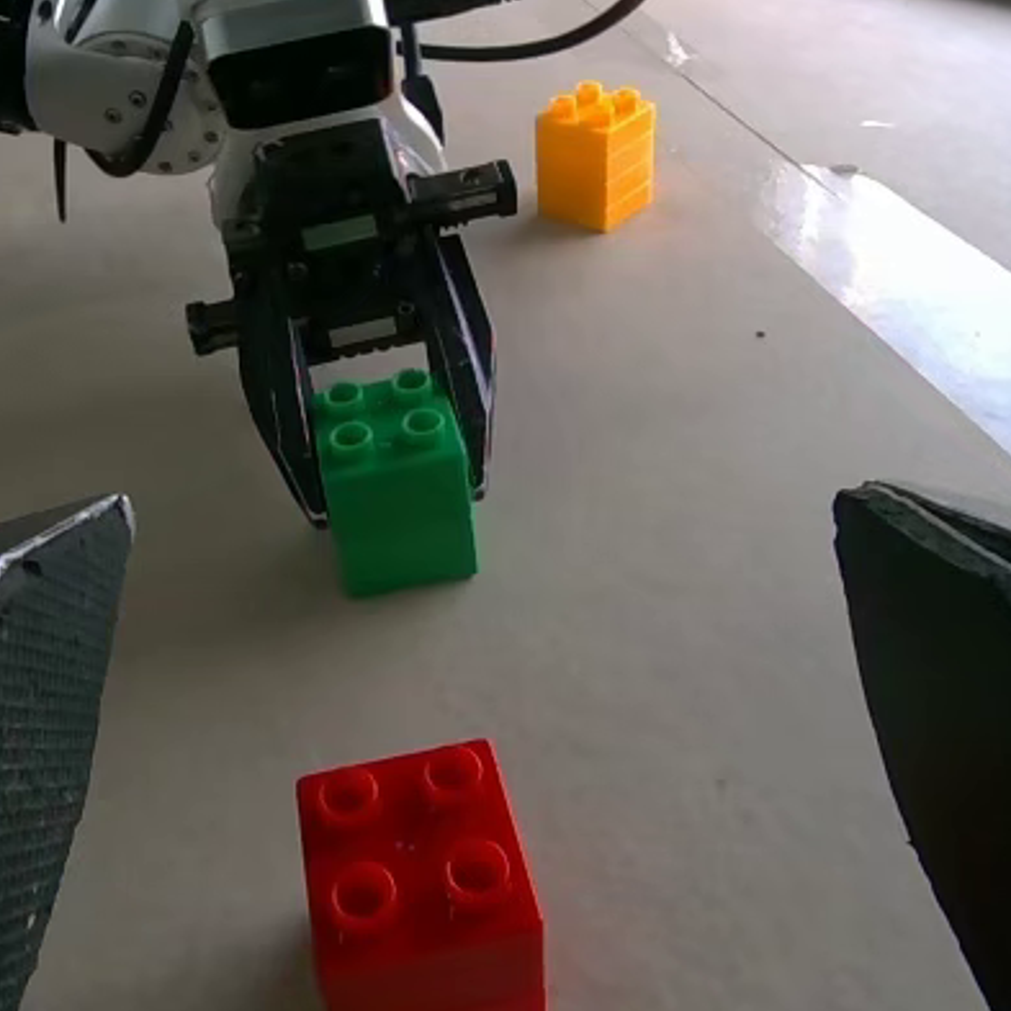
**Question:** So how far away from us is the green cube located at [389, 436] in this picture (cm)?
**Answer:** 22cm

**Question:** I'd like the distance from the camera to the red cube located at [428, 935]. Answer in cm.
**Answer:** 13cm

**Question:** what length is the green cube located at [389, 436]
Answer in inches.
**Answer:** 2in

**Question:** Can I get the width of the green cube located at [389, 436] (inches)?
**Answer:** 1in

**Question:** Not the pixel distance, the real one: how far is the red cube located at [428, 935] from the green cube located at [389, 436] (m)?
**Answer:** 0.11m

